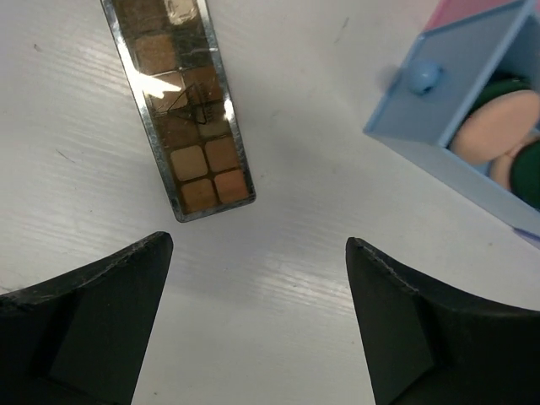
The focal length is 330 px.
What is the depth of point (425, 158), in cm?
19.9
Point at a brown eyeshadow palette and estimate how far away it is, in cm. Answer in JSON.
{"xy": [164, 37], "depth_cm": 17.9}
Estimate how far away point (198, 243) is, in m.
0.222
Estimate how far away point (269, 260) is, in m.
0.237
